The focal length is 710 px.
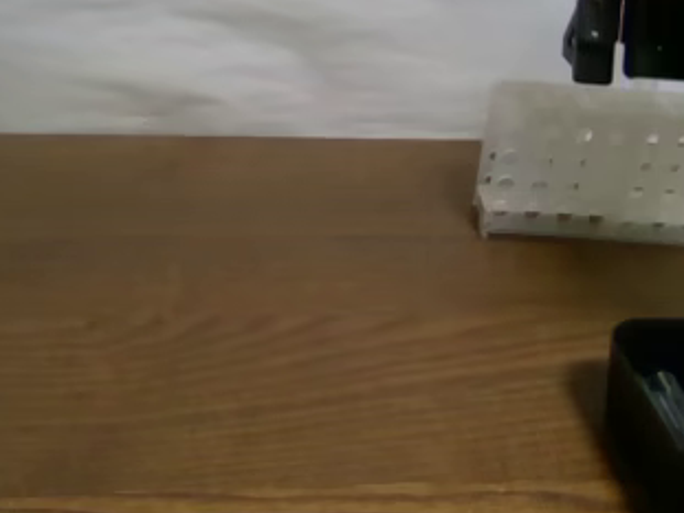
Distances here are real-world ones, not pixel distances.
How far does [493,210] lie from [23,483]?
0.336 meters

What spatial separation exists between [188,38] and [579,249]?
35.4cm

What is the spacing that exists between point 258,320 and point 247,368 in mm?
42

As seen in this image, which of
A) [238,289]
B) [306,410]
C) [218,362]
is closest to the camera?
[306,410]

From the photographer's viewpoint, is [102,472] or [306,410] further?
[306,410]

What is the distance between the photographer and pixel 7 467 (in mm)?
309

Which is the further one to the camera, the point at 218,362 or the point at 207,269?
the point at 207,269

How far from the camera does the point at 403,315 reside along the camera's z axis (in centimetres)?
42.3

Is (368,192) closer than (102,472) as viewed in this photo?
No

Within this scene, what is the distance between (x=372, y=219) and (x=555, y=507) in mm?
257

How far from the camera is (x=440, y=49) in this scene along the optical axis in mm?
605

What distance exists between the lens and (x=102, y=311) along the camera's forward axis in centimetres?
40.8

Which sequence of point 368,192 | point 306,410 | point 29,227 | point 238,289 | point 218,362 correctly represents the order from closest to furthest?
point 306,410 → point 218,362 → point 238,289 → point 29,227 → point 368,192

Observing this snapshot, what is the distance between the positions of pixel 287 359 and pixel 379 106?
315mm

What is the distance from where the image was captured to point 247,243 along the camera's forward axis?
480mm

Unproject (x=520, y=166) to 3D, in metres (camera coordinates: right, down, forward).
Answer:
(0.119, -0.061, 0.479)

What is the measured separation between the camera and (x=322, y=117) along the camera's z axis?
630 millimetres

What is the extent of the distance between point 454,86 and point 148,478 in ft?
1.435

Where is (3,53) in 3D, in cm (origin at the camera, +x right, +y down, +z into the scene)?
(-28.9, -17.2, 58.6)

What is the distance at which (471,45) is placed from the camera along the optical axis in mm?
604

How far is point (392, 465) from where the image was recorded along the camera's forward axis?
32.7cm

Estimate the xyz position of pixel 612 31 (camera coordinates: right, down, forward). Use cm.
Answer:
(14.4, -12.0, 37.9)

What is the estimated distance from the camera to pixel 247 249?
0.474 m
